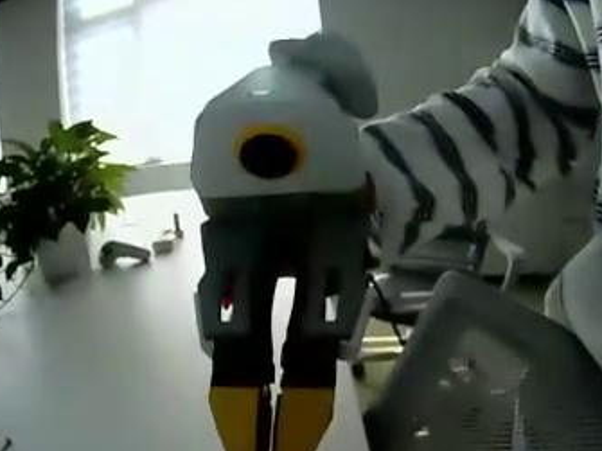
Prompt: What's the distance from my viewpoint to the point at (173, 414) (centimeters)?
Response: around 32.9 centimeters

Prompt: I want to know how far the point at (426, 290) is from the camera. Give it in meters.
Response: around 1.225 meters

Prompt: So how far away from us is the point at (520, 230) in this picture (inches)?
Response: around 91.4 inches

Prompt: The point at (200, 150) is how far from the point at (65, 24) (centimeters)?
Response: around 293.3 centimeters

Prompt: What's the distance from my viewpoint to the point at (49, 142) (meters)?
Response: around 0.691 meters

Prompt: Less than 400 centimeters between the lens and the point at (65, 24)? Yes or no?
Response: yes

